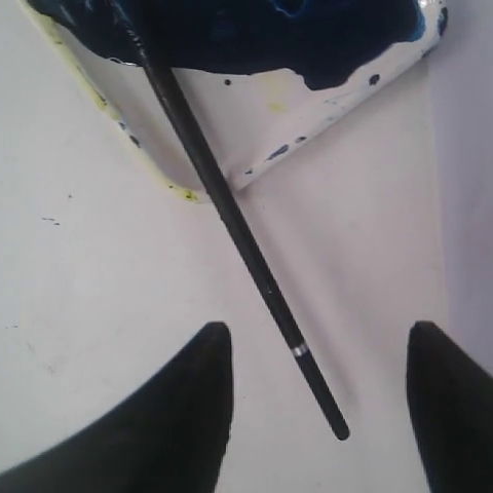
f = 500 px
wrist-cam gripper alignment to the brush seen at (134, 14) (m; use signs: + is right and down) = (-0.099, -0.080)
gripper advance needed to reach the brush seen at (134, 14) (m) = 0.196
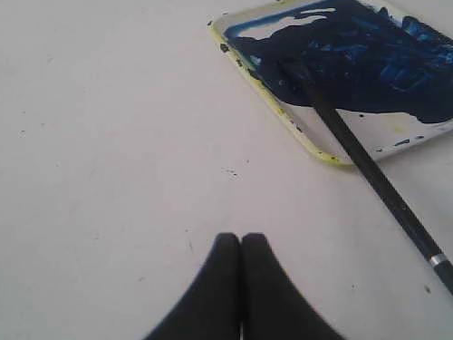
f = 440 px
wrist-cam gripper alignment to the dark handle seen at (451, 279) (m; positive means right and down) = (0.107, 0.070)
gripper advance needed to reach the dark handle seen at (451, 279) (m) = 0.088
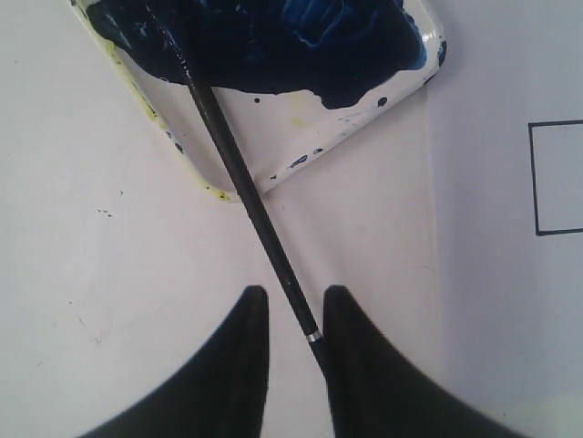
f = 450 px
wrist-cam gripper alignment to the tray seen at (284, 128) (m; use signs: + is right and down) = (-0.006, -0.011)
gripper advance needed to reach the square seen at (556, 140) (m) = 0.218
